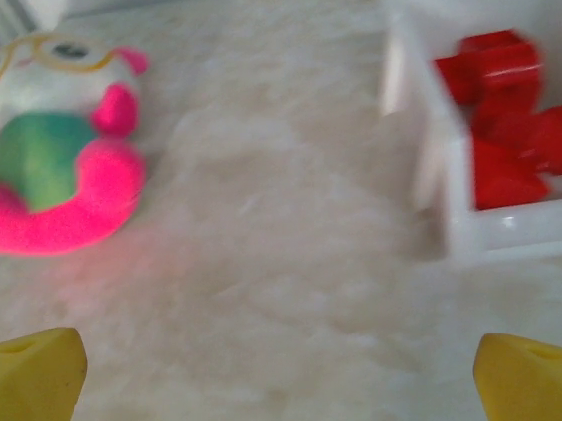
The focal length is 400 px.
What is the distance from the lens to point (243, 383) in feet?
0.68

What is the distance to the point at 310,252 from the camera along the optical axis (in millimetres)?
247

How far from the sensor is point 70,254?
0.27 meters

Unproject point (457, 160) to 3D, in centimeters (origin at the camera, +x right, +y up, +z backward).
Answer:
(8.3, 2.4, -18.5)

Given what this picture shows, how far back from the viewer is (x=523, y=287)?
21.9 centimetres

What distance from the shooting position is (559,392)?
0.226 feet

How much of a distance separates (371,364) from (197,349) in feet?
0.31

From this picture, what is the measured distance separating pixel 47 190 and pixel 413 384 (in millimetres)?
229

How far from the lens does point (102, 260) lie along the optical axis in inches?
10.30

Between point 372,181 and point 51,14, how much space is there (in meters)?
0.45

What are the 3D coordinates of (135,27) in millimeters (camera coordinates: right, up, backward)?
(-163, 205, -435)

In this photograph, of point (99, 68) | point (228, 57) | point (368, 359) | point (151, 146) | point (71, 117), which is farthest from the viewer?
point (228, 57)

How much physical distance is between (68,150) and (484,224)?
23.9 centimetres

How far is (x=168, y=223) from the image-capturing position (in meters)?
0.27

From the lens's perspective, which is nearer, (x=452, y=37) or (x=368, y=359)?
(x=368, y=359)

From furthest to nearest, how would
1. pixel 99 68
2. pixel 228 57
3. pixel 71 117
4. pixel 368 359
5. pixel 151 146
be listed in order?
pixel 228 57, pixel 151 146, pixel 99 68, pixel 71 117, pixel 368 359

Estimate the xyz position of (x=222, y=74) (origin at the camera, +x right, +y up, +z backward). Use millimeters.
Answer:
(-54, 126, -363)

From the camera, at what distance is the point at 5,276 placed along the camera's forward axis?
0.864 feet

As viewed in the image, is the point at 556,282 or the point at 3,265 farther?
the point at 3,265

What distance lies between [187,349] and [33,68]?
0.21m

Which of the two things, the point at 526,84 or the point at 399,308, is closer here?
the point at 399,308

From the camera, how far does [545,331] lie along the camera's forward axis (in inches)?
8.04
